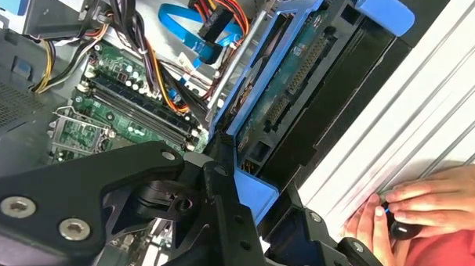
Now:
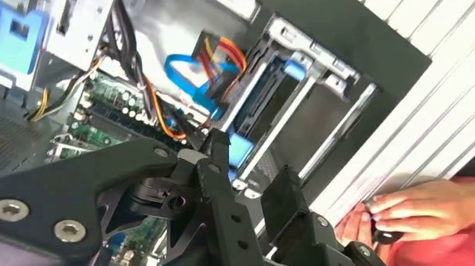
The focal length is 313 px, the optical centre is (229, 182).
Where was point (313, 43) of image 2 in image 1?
out of view
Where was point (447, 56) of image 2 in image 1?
[470, 30]
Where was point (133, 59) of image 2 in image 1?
[134, 20]
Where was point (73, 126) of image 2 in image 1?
[77, 100]
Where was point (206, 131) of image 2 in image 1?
[209, 100]
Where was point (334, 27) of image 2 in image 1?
out of view
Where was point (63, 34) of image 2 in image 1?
out of view
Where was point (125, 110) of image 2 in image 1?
[128, 83]
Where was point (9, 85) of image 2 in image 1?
[0, 27]
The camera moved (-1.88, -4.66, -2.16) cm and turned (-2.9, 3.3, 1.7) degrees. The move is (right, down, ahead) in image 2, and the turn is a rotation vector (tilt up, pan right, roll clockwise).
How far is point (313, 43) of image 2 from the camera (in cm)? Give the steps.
Same point in image 1: out of view, so can't triangulate
Estimated depth ≈ 22.3 cm
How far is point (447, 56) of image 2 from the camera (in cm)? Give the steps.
Same point in image 1: (470, 30)
Lens distortion: small
With the camera's turn undone = (470, 30) rotated by (2.9, -3.3, -1.7) degrees = (444, 10)
Parallax in y = 10 − 56 = -46 px
Pixels from centre = 10 − 182 = -172 px
Depth = (focal length × move down − pixels from centre × move ahead) ÷ parallax = (313 × (-4.66) − (-172) × (-2.16)) ÷ (-46) = (-1458.58 − 371.52) ÷ (-46) = -1830.1 ÷ (-46) = 39.8 cm
